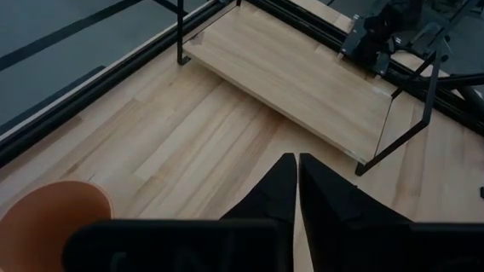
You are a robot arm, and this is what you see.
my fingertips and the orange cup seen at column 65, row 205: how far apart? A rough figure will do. 28 centimetres
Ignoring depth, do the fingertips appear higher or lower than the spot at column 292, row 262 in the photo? higher
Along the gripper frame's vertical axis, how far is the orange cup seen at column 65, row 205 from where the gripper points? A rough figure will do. 11 centimetres down
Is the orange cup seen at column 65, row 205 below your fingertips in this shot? yes
